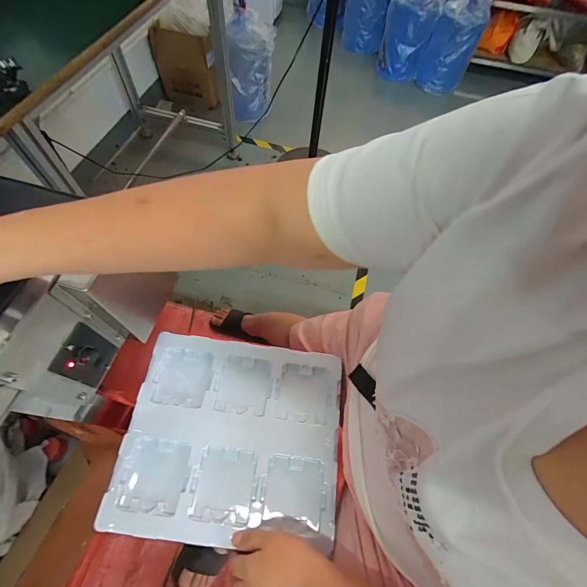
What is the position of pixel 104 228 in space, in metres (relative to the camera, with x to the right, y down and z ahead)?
(-0.135, -0.046, 0.217)

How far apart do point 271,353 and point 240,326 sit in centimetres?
56.7

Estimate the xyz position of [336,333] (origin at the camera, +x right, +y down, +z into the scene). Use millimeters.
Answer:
(81, 76, 576)

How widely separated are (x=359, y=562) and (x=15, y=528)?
615mm

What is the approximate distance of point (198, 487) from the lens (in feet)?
1.42

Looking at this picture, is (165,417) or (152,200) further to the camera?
(165,417)

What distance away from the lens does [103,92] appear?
1.27 m

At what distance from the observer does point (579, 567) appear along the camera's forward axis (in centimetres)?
14.5

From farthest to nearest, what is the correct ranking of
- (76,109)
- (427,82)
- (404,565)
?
1. (427,82)
2. (76,109)
3. (404,565)

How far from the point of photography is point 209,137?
1421 millimetres

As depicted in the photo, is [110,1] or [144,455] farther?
[110,1]

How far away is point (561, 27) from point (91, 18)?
2.49m

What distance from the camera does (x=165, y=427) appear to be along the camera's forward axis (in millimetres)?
458

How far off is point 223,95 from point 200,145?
1.014 ft

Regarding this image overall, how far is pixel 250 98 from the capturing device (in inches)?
61.21

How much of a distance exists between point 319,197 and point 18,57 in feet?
3.27

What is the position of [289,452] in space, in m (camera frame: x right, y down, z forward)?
(-0.006, 0.243, 0.463)

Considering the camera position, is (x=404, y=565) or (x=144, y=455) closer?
(x=404, y=565)

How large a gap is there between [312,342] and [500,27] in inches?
88.12

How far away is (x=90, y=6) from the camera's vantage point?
716 mm

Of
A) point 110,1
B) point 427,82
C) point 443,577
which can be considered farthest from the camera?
point 427,82

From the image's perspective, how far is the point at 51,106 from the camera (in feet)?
3.72

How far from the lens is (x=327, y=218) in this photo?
206mm
